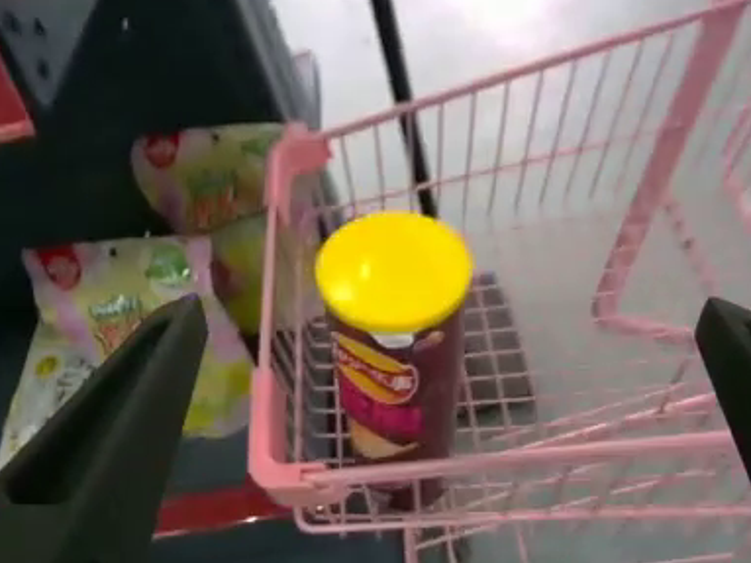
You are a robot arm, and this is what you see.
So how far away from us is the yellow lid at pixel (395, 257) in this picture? 286 mm
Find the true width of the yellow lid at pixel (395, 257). 67 mm
